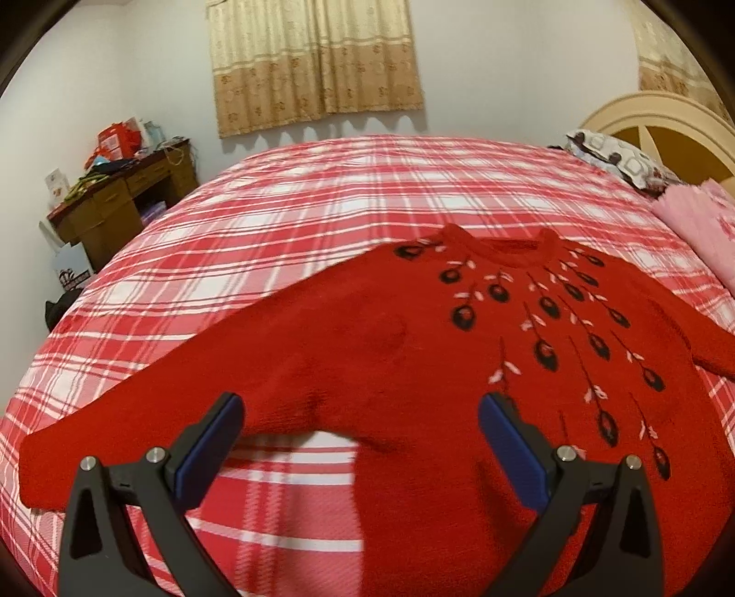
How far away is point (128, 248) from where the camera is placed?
0.421m

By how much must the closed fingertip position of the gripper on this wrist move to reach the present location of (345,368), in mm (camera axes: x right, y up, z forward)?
(-10, -3, 61)

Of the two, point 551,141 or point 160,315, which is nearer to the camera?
point 160,315

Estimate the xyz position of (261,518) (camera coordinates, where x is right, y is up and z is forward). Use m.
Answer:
(-0.056, -0.118, 0.123)

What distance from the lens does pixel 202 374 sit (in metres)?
0.196

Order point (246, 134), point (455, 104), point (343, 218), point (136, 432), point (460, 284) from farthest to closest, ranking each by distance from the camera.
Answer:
1. point (246, 134)
2. point (455, 104)
3. point (343, 218)
4. point (460, 284)
5. point (136, 432)

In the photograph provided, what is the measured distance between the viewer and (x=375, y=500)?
12.5 cm

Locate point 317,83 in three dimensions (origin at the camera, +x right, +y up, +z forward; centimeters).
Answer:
(-28.1, 154.5, 140.8)

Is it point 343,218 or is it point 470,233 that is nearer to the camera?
point 470,233

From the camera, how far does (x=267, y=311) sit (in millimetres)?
245

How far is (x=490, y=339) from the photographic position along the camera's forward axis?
19.8 centimetres

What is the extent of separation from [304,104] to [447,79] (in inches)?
40.59

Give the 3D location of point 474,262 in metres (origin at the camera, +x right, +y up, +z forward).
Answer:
(0.121, 0.053, 0.276)

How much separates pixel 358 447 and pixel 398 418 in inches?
1.16

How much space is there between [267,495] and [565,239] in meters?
0.424

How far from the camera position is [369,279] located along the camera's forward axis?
26.3 cm

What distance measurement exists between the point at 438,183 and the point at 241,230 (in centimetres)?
36.8

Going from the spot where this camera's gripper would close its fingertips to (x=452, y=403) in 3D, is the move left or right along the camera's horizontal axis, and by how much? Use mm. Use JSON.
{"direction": "right", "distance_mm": 58}

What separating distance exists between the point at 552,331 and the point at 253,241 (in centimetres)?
37.4

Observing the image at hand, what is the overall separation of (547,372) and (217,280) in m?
0.348

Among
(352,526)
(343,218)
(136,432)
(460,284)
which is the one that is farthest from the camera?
(343,218)

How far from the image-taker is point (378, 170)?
1.886 feet

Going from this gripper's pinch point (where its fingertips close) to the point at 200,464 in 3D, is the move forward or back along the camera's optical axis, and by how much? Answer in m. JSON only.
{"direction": "back", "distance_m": 0.061}

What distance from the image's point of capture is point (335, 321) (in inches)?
8.95

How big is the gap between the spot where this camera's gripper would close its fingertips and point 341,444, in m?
0.054

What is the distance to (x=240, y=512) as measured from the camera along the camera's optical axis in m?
0.125
